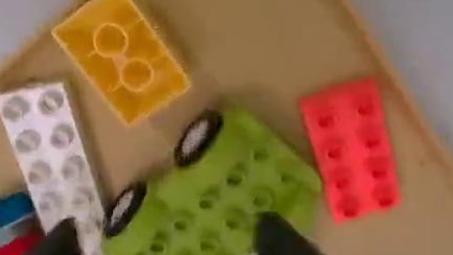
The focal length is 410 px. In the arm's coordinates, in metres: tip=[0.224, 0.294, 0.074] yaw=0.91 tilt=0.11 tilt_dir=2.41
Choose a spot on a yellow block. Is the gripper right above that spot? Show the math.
Yellow block: pixel (122, 54)
Where the gripper would land: (168, 111)
Offset right in the image: about -0.018 m
Offset up in the image: about 0.023 m
Image right, in the arm's axes = (cos(yaw), sin(yaw)) = (cos(0.91), sin(0.91)) = (0.614, 0.790)
Image up, in the arm's axes = (-sin(yaw), cos(yaw)) = (-0.790, 0.614)
Move = offset right * image right + offset up * image up = -0.018 * (0.614, 0.790) + 0.023 * (-0.790, 0.614) = (-0.029, 0.000) m
Goal = tip + move = (0.224, 0.294) + (-0.029, 0.000) = (0.195, 0.294) m
Distance to move = sqrt((-0.029)^2 + 0.000^2) = 0.029 m
Lined up (within 0.02 m)? 0.029 >= 0.02, so no
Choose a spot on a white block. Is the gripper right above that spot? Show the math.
White block: pixel (51, 160)
Where the gripper would land: (168, 111)
Offset right in the image: about -0.055 m
Offset up in the image: about -0.032 m
Image right, in the arm's axes = (cos(yaw), sin(yaw)) = (cos(0.91), sin(0.91)) = (0.614, 0.790)
Image up, in the arm's axes = (-sin(yaw), cos(yaw)) = (-0.790, 0.614)
Move = offset right * image right + offset up * image up = -0.055 * (0.614, 0.790) + (-0.032) * (-0.790, 0.614) = (-0.008, -0.063) m
Goal = tip + move = (0.224, 0.294) + (-0.008, -0.063) = (0.216, 0.231) m
Distance to move = sqrt((-0.008)^2 + (-0.063)^2) = 0.064 m
Lined up (within 0.02 m)? 0.064 >= 0.02, so no
